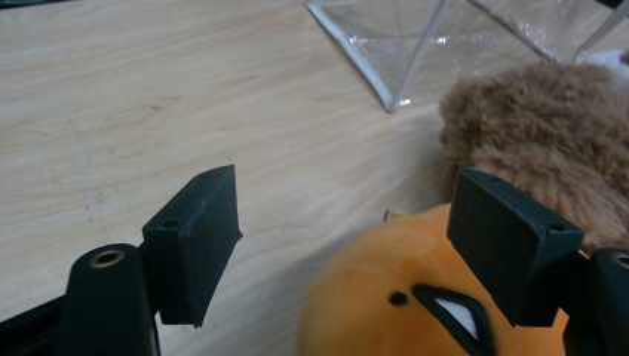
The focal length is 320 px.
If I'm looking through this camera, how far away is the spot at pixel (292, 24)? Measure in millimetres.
Approx. 367 mm
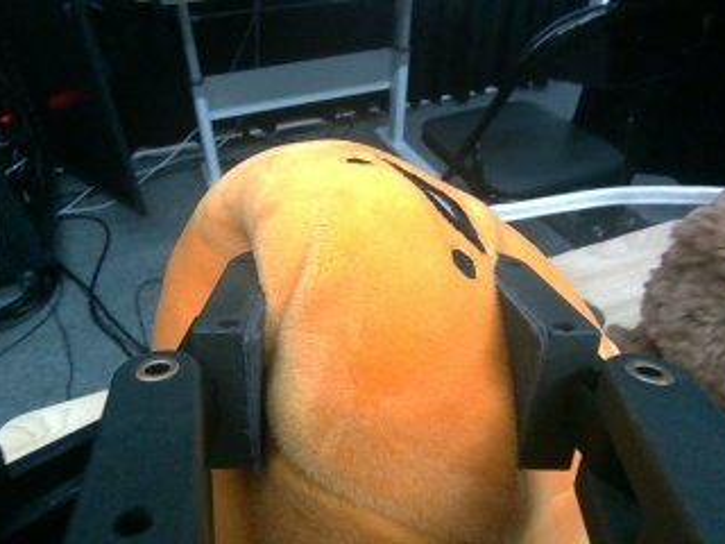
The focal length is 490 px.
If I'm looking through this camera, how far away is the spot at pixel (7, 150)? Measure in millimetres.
Approx. 1366 mm
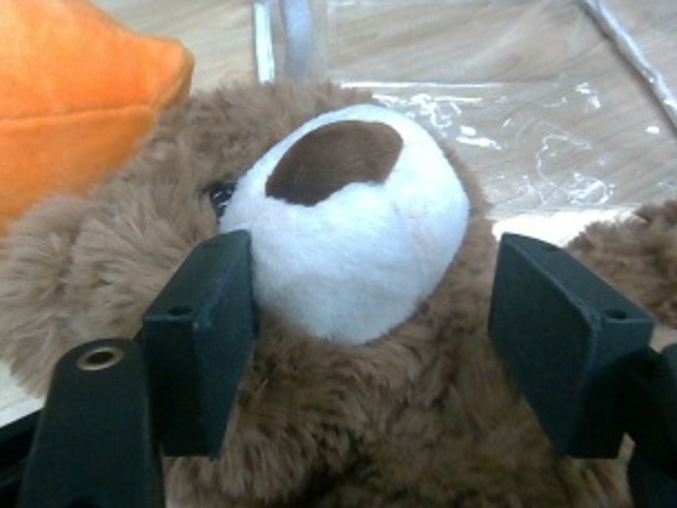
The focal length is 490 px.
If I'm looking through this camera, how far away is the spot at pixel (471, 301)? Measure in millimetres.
Approx. 109 mm
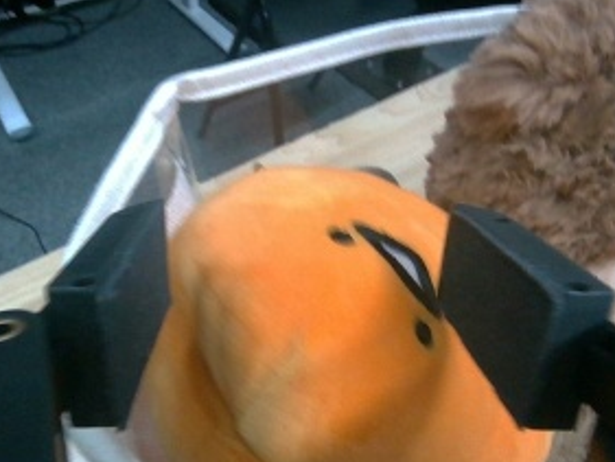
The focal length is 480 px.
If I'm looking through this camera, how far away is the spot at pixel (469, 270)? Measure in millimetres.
Approx. 96 mm
